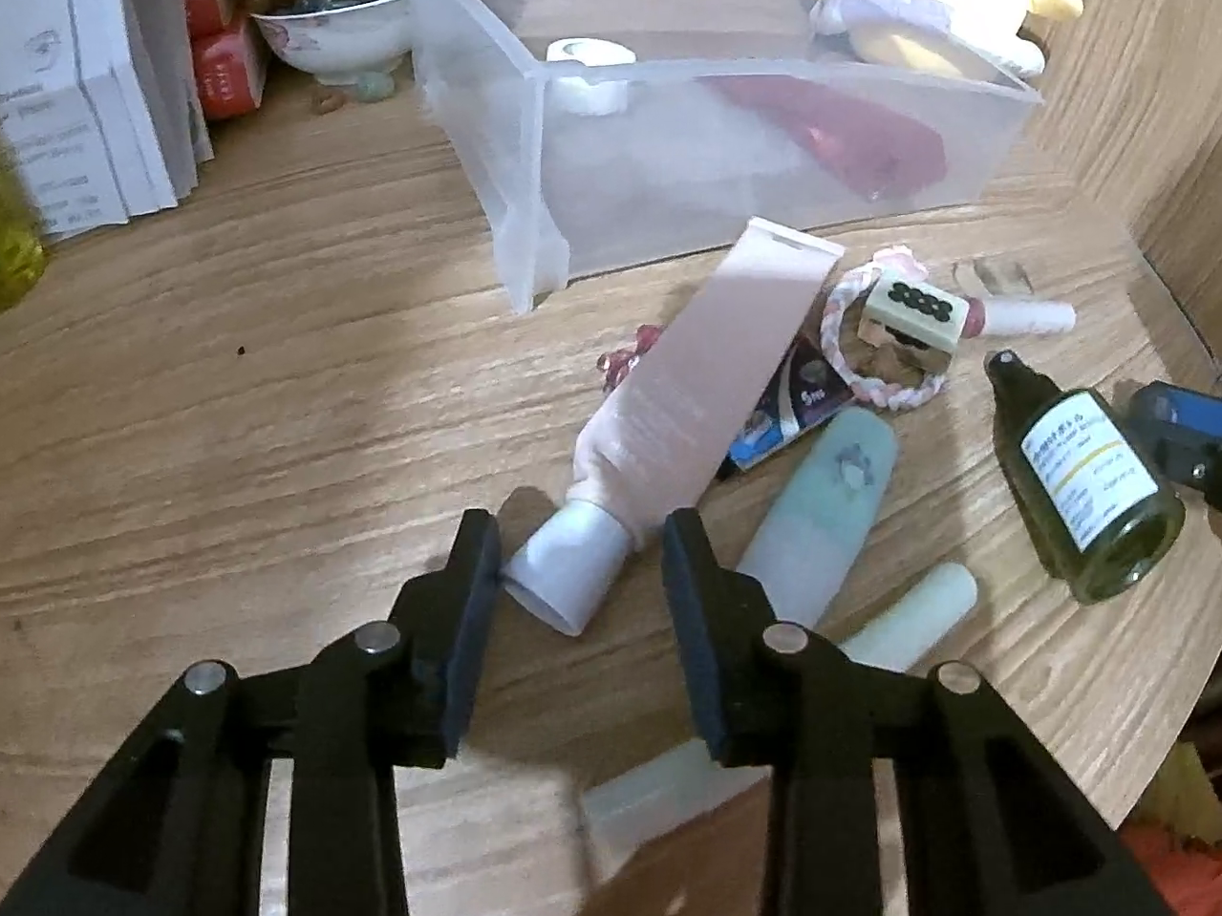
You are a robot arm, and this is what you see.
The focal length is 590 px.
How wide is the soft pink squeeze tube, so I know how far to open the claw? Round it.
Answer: 3 centimetres
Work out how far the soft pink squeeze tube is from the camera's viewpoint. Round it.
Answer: 13 centimetres
